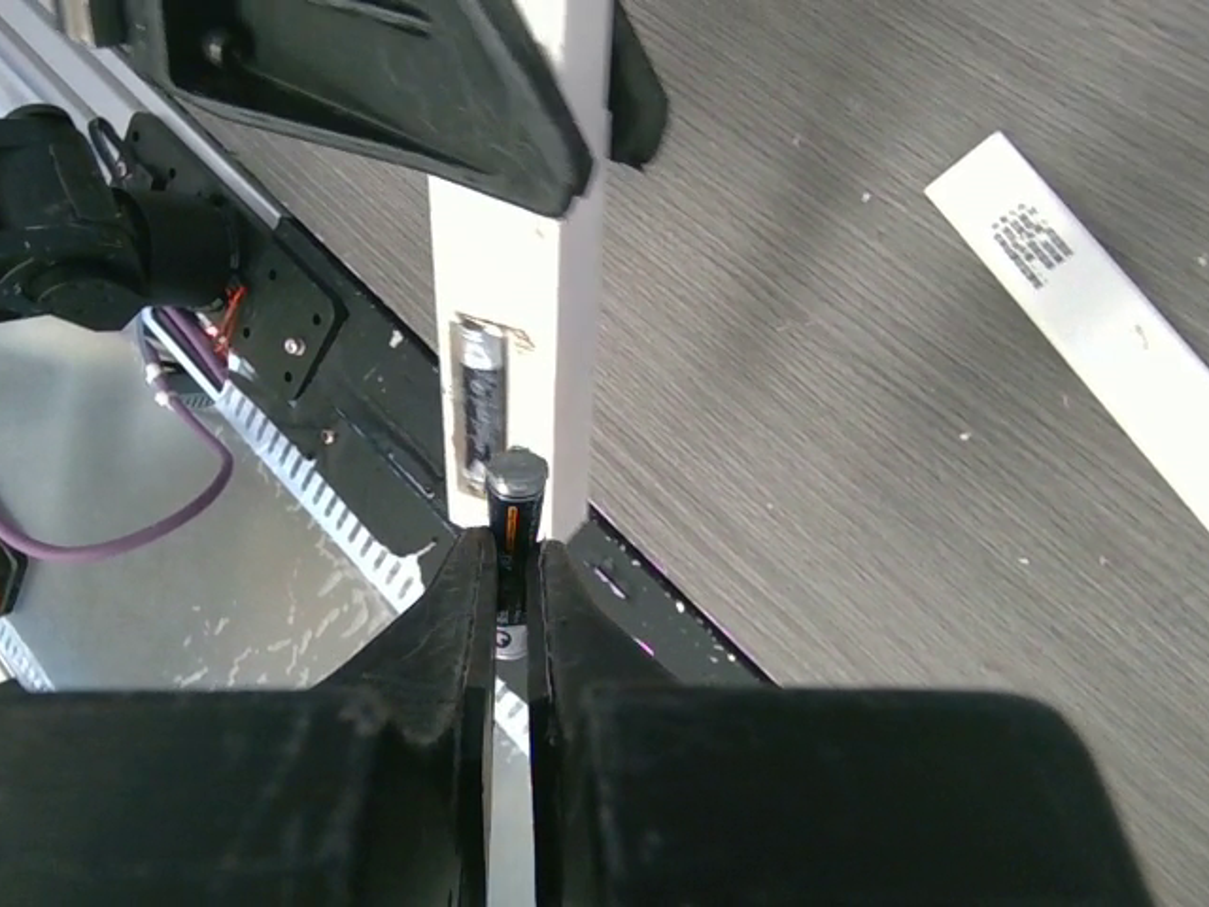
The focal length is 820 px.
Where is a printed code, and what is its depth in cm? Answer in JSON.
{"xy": [1030, 240], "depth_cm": 27.3}
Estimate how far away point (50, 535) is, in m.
0.63
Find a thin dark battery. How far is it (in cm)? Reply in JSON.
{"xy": [518, 471], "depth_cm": 13.4}
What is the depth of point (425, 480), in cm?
43.1
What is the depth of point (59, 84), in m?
0.54
